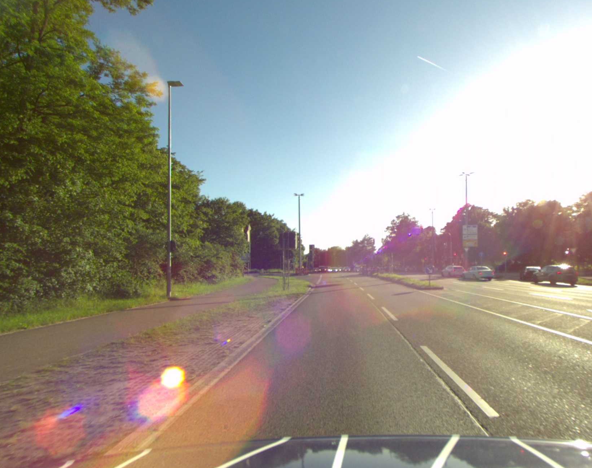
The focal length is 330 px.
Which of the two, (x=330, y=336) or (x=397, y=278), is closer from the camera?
(x=330, y=336)

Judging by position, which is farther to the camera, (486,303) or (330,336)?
(486,303)

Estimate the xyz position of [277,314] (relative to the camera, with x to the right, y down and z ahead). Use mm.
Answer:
(-580, 2956, 12019)

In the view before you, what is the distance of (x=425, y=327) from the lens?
781 cm

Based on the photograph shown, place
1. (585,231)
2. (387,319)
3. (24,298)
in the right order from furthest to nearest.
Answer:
1. (585,231)
2. (24,298)
3. (387,319)

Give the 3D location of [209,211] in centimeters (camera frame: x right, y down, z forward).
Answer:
(-660, -165, 2804)

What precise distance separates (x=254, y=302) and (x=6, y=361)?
30.2ft

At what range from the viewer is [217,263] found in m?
24.5

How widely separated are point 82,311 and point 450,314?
1201 cm

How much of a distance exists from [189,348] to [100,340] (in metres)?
2.41

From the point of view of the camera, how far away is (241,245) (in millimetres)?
32614

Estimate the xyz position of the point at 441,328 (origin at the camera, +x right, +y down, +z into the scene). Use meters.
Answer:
(3.70, 2.36, 7.61)

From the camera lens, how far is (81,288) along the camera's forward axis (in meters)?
13.3

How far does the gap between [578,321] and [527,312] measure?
5.38ft

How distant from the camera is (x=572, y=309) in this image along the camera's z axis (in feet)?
30.8

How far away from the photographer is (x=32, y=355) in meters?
7.05

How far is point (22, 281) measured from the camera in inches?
430

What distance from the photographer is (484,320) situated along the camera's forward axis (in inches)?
326

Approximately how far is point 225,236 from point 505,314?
2536 cm

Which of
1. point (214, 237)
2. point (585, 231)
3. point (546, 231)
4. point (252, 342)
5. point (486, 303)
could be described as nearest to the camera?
point (252, 342)

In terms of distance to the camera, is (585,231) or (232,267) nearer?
(232,267)

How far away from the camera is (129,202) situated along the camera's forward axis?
66.5 ft

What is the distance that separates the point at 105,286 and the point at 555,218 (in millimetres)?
84321
